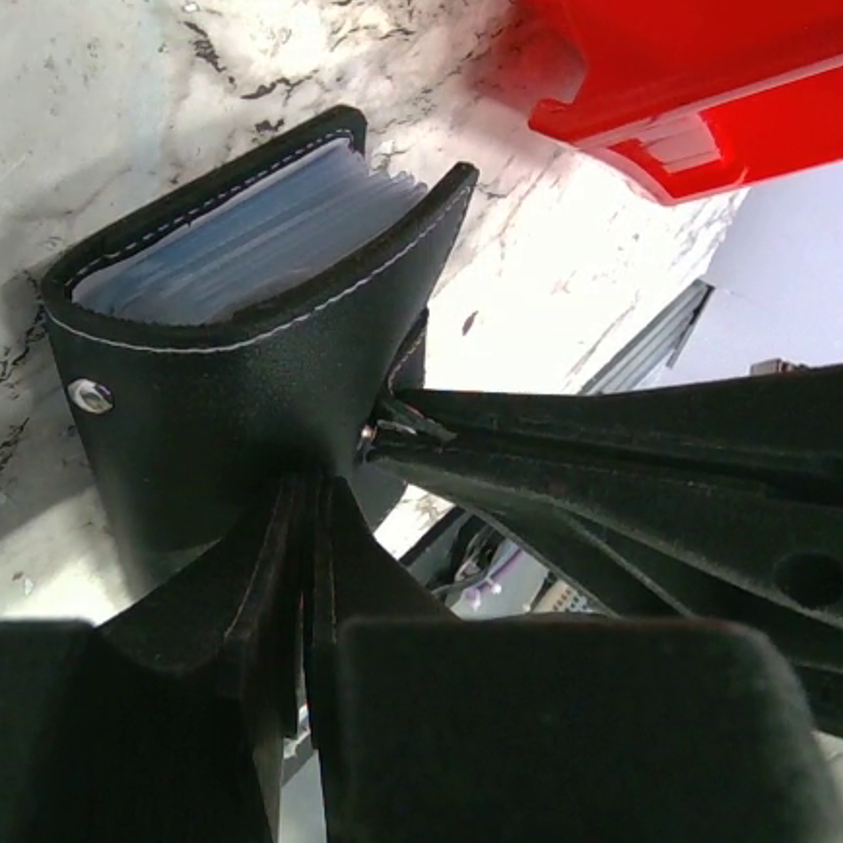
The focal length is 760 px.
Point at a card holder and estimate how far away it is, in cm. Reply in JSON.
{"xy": [226, 368], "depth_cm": 10.7}
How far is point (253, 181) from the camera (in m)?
0.125
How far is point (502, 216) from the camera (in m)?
0.228
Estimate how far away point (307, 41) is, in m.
0.123
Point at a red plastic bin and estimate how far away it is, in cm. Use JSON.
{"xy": [752, 51], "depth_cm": 13.0}
